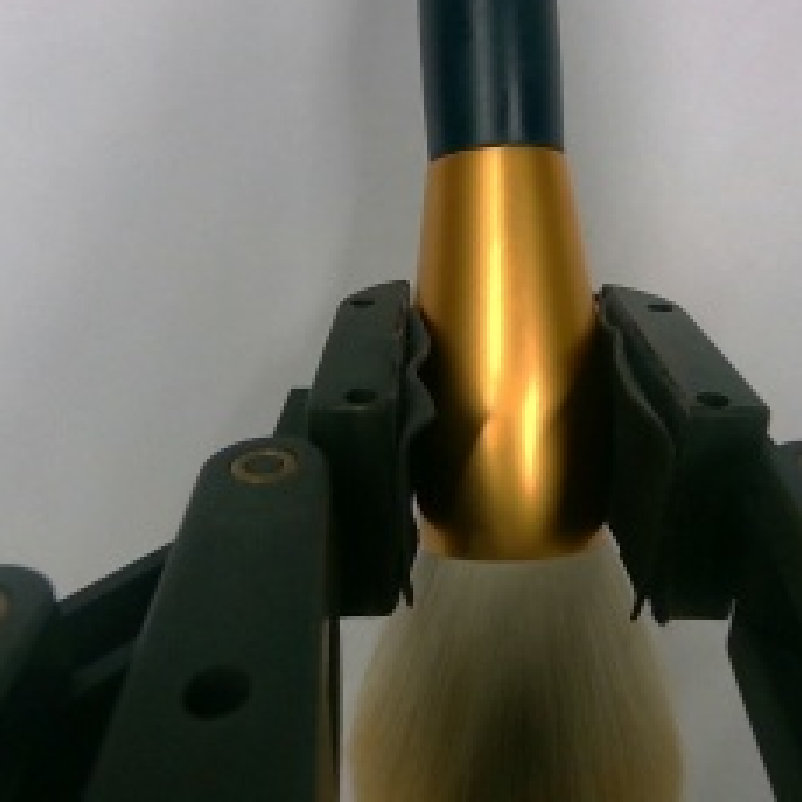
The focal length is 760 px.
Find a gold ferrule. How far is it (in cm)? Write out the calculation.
Pixel: (509, 460)
Endpoints: (511, 148), (511, 558)
Span in the image = 558 - 148 = 410 px
Real span ≈ 4.5 cm
Depth = focal length * real span / span in the image = 760 * 4.5 / 410 = 8.3 cm
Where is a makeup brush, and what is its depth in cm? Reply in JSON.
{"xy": [513, 709], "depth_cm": 7.9}
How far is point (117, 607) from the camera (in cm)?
6.8
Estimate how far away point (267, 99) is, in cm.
13.1
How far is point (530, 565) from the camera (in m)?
0.08
